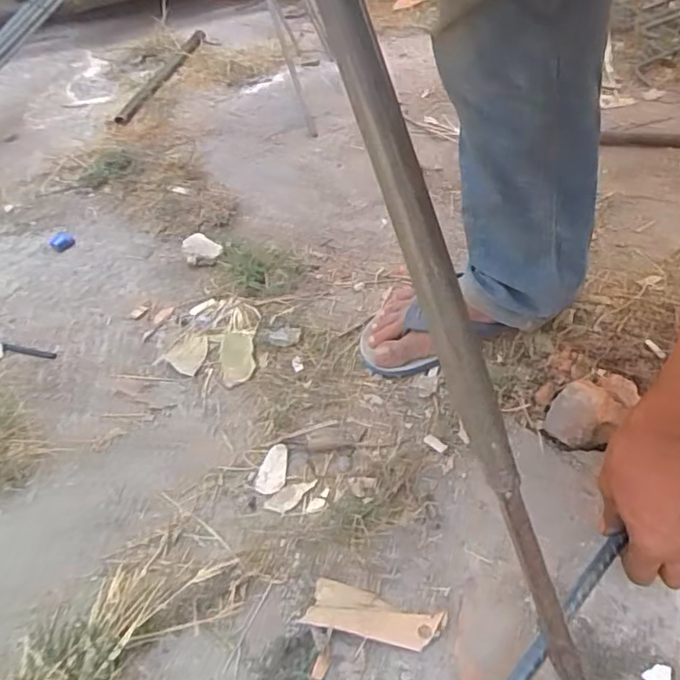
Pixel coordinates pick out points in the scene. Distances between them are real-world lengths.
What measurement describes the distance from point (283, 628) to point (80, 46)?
1395mm

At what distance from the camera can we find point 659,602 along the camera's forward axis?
1.568ft

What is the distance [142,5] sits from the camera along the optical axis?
4.506 ft

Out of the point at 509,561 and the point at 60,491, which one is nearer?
the point at 509,561

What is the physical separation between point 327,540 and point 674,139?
79.0 cm

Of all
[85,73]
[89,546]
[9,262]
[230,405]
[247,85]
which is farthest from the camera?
[85,73]

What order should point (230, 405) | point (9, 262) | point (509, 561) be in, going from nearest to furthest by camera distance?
point (509, 561), point (230, 405), point (9, 262)

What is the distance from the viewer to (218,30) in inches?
55.81

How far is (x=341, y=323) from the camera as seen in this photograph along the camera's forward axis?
2.408ft

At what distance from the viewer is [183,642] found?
1.778 ft

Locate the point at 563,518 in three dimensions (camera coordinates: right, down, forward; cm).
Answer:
(20.8, 16.2, 53.7)

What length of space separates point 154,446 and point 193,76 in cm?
86.0

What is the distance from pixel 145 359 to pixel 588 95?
577mm

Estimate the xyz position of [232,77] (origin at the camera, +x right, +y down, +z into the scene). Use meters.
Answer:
(-0.217, -0.544, 1.198)

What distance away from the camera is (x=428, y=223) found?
33.6 centimetres

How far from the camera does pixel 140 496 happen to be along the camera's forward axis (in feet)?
2.087

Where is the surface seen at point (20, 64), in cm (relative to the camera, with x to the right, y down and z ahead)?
(-68.6, -61.0, 133.7)

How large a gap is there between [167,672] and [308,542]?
140mm

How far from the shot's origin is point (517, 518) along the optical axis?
37.3cm

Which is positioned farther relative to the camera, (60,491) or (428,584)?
(60,491)

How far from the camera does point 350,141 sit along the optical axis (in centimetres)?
99.7

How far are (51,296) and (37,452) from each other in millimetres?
251

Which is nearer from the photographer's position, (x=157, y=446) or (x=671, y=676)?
(x=671, y=676)
